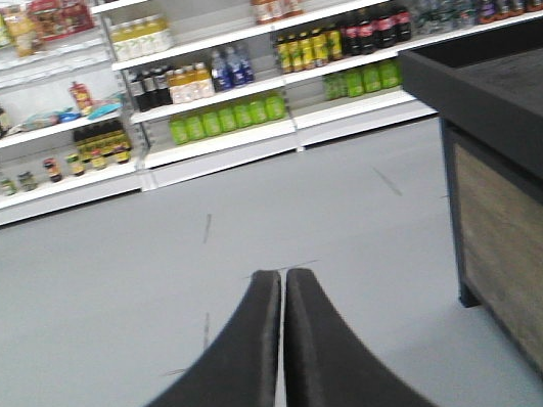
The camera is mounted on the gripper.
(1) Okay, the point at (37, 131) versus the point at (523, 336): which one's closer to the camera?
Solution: the point at (523, 336)
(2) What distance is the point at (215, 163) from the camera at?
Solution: 2.91 m
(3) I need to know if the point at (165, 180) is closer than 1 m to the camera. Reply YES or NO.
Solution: NO
